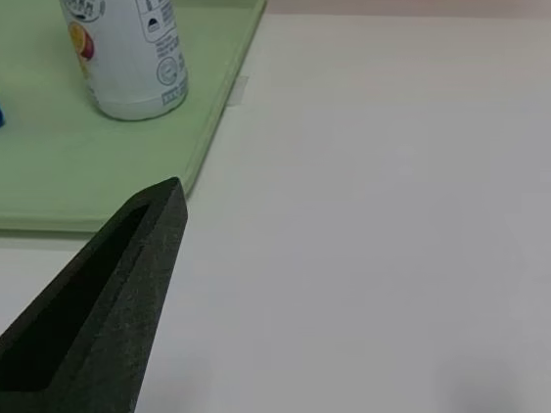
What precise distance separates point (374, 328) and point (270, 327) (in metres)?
0.037

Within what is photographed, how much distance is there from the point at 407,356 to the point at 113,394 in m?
0.144

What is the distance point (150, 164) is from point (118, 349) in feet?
0.730

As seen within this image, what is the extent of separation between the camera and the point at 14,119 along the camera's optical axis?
34.7 centimetres

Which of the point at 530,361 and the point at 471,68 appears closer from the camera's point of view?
the point at 530,361

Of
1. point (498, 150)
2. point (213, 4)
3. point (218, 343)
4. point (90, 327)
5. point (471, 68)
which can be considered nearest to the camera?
point (90, 327)

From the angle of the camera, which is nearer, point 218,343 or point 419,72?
point 218,343

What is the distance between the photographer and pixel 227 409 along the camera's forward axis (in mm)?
207

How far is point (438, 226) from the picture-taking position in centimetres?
26.1

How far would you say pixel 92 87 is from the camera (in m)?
0.330

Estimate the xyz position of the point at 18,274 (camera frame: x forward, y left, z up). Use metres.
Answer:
(0.265, 0.099, -0.027)

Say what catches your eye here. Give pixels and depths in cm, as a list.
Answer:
- green tray (33, 173): 31.1 cm
- bare table (472, 161): 29.2 cm

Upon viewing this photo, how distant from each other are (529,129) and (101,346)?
275mm

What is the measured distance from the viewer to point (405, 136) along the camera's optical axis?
31.3cm

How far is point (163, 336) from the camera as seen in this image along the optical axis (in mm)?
233

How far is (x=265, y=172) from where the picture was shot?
0.300 meters

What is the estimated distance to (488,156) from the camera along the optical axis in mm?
295

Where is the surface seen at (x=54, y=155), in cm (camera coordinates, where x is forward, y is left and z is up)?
(32.1, 10.3, 2.4)
